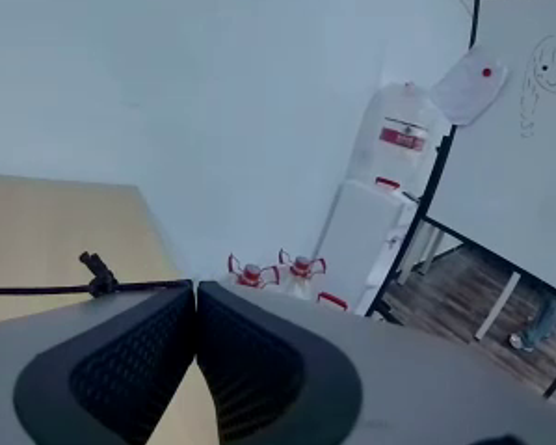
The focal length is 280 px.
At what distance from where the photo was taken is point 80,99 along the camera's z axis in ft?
1.646

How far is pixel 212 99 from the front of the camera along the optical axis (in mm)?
722

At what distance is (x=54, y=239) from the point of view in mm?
381

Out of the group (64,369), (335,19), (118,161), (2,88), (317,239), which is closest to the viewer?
(64,369)

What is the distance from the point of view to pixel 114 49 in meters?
0.489

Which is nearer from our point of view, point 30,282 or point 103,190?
point 30,282

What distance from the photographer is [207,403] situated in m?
0.287

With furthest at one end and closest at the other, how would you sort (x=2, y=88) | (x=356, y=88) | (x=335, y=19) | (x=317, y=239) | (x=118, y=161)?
(x=317, y=239), (x=356, y=88), (x=335, y=19), (x=118, y=161), (x=2, y=88)

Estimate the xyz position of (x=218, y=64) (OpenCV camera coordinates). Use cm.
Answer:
(-14.9, -42.9, 67.6)

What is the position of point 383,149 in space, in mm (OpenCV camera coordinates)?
(452, -283, 1170)

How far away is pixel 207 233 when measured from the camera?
3.097 feet

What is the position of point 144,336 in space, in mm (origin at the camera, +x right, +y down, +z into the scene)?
(-39, 37, 81)

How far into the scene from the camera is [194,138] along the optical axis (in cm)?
74.7

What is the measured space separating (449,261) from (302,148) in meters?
2.517

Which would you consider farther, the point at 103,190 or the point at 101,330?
the point at 103,190

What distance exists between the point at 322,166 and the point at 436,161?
427 mm

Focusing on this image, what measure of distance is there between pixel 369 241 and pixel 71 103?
117.6cm

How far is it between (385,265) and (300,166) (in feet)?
1.916

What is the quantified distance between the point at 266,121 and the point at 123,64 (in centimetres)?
49.0

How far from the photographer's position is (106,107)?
550 millimetres

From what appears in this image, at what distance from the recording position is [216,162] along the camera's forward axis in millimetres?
837

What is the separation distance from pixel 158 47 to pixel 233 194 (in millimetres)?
527

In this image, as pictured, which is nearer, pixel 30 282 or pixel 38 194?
pixel 30 282
